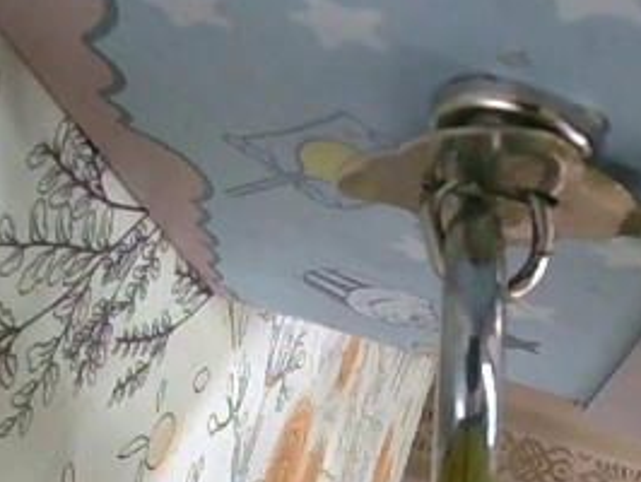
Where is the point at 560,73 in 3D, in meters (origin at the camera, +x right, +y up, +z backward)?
(0.016, 0.011, -0.061)

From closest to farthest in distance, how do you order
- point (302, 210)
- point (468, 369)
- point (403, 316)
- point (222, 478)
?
point (468, 369) → point (302, 210) → point (403, 316) → point (222, 478)

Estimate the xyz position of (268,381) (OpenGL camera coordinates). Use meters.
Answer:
(-0.010, -0.029, -0.198)

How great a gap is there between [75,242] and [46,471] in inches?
1.10

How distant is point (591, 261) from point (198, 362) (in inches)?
3.09

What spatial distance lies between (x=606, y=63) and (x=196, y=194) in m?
0.06

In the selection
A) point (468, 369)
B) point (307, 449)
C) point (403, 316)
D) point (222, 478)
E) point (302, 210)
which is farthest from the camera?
point (307, 449)

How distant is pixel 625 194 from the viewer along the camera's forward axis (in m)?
0.07

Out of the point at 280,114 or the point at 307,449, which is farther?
the point at 307,449

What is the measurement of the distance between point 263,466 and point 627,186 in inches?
6.13

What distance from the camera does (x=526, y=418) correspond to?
639mm

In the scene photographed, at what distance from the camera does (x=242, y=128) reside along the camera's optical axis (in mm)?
85

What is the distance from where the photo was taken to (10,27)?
0.08 meters

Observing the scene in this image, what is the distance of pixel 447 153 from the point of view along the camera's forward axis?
2.75 inches

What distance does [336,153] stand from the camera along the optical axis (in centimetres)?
8.4

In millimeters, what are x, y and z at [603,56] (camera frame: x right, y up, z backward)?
(18, 12, -58)

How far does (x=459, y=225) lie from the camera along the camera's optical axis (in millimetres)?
72

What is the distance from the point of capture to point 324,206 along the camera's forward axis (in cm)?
9.8

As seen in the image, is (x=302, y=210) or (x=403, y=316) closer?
(x=302, y=210)

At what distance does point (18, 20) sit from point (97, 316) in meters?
0.04

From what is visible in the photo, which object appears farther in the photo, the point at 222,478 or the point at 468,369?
the point at 222,478

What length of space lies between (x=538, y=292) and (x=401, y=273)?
18 mm

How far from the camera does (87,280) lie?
10.7 centimetres
